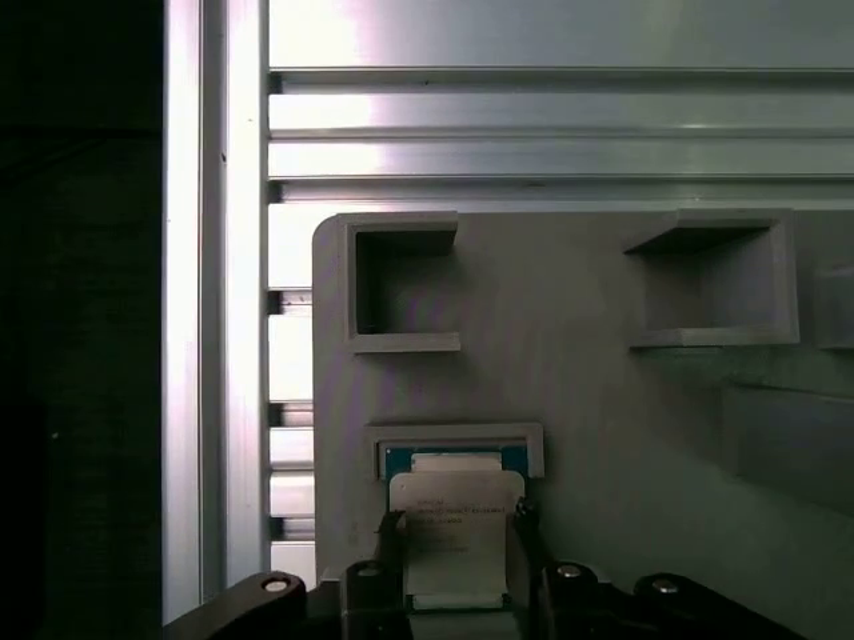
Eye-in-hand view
| the grey moulded fixture at pixel (718, 267)_width | 4.7 centimeters |
